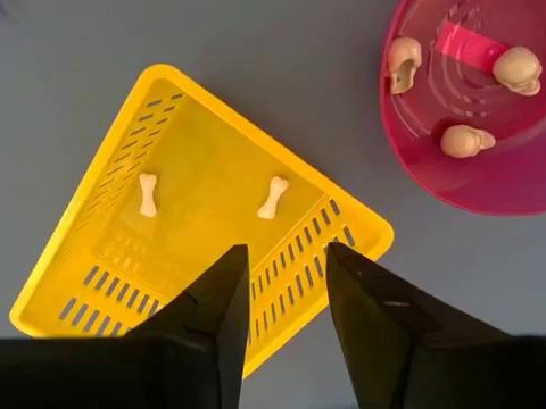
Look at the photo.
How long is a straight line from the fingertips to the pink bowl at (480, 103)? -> 13.1 cm
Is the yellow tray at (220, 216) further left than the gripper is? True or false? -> true
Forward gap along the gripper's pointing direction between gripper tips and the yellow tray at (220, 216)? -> 9.6 cm
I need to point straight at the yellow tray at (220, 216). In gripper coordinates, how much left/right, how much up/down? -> 3.0 cm to the left / 2.4 cm down
